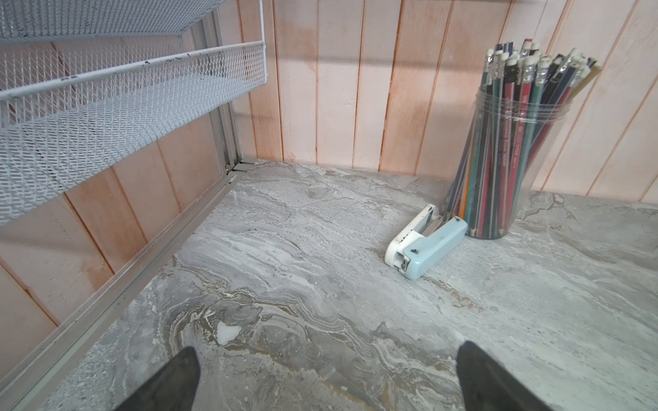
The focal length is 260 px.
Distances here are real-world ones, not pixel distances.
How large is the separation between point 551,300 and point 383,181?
0.244 m

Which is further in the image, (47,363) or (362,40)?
(362,40)

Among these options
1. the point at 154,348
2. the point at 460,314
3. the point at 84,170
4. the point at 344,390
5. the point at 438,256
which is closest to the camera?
the point at 84,170

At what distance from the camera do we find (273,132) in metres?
0.494

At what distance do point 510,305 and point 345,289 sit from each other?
15.8 cm

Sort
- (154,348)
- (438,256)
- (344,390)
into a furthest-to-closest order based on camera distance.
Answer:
(438,256) → (154,348) → (344,390)

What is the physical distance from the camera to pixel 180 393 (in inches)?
3.16

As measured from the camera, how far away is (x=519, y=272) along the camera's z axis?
0.277m

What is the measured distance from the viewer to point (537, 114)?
23.9 centimetres

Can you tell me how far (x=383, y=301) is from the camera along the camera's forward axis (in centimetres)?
24.7

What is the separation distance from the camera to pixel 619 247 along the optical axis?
31.0 cm

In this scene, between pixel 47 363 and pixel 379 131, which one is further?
pixel 379 131

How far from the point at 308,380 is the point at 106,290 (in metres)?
0.259

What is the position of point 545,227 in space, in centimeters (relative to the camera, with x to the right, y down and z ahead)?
(28.1, 2.7, 33.7)

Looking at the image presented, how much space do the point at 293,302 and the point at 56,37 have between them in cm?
28.9

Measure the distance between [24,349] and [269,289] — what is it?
22.3cm

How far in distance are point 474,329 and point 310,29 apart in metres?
0.423

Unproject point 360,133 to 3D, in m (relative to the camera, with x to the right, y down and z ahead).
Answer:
(0.056, -0.119, 0.462)

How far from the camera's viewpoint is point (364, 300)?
248 millimetres

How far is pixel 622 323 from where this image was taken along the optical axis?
23.4cm

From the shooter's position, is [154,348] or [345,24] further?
[345,24]

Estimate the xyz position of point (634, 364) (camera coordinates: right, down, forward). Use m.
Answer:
(0.244, 0.119, 0.206)

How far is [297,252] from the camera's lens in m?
0.298
